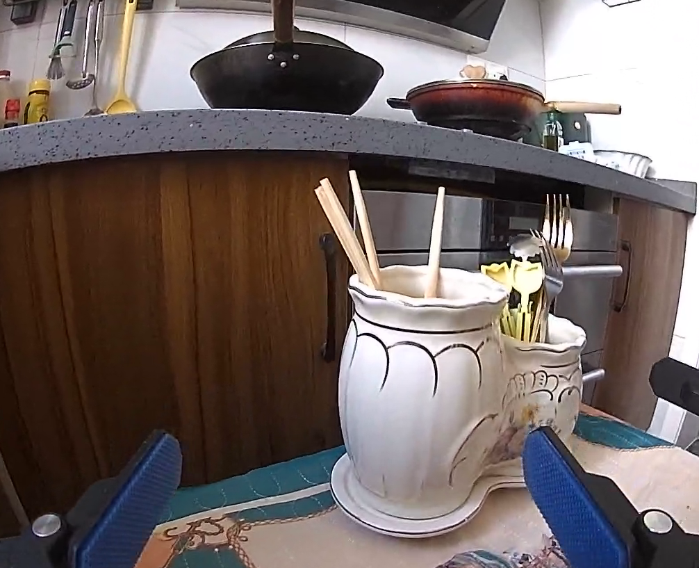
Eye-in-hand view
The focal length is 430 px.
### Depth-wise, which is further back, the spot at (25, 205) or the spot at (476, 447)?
The spot at (25, 205).

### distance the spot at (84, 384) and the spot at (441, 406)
0.40 metres.

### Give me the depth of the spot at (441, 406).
0.19 metres.

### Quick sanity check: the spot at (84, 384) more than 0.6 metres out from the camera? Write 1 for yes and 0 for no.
0

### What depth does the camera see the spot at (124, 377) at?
0.42 metres.

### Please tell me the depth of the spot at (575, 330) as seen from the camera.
0.26 metres.

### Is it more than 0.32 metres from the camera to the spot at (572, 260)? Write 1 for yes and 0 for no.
1

